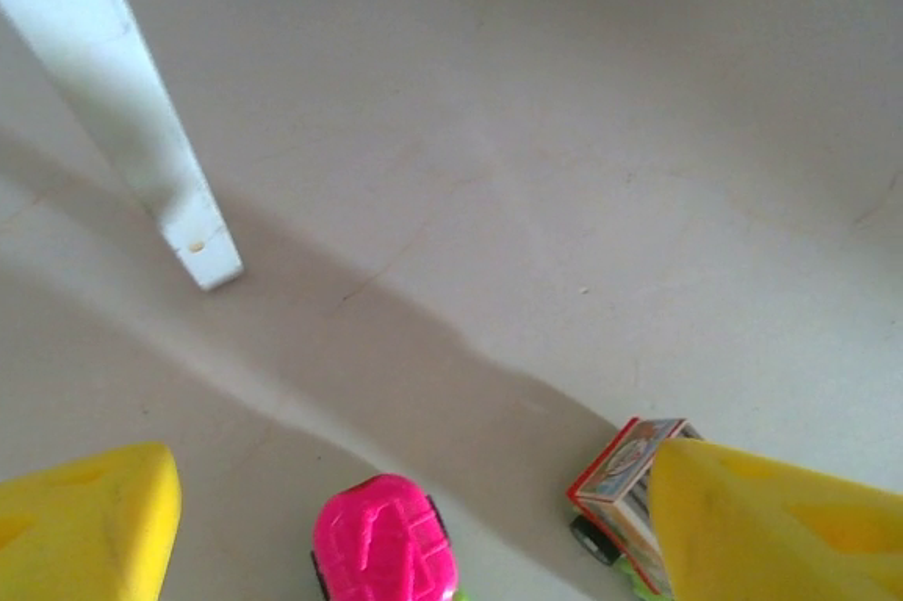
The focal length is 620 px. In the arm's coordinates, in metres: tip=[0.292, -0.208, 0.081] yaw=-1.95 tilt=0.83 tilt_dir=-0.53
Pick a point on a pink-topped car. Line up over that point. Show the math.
Pink-topped car: at (384, 543)
Where the gripper would land: (384, 474)
Offset right in the image ≈ 0.000 m
Offset up in the image ≈ -0.013 m
Image right, in the arm's axes = (cos(yaw), sin(yaw)) = (cos(-1.95), sin(-1.95)) = (-0.370, -0.929)
Image up, in the arm's axes = (-sin(yaw), cos(yaw)) = (0.929, -0.370)
Move = offset right × image right + offset up × image up = 0.000 × (-0.370, -0.929) + (-0.013) × (0.929, -0.370) = (-0.012, 0.005) m
New position = tip + move = (0.292, -0.208) + (-0.012, 0.005) = (0.280, -0.203) m
Distance to move = √((-0.012)² + 0.005²) = 0.013 m
Lined up before moving (within 0.02 m)? 0.013 < 0.02, so yes
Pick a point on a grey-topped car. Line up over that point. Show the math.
Grey-topped car: at (618, 482)
Where the gripper would land: (384, 474)
Offset right in the image ≈ 0.050 m
Offset up in the image ≈ -0.002 m
Image right, in the arm's axes = (cos(yaw), sin(yaw)) = (cos(-1.95), sin(-1.95)) = (-0.370, -0.929)
Image up, in the arm's axes = (-sin(yaw), cos(yaw)) = (0.929, -0.370)
Move = offset right × image right + offset up × image up = 0.050 × (-0.370, -0.929) + (-0.002) × (0.929, -0.370) = (-0.020, -0.046) m
New position = tip + move = (0.292, -0.208) + (-0.020, -0.046) = (0.272, -0.254) m
Distance to move = √((-0.020)² + (-0.046)²) = 0.050 m
Lined up before moving (within 0.02 m)? 0.050 ≥ 0.02, so no
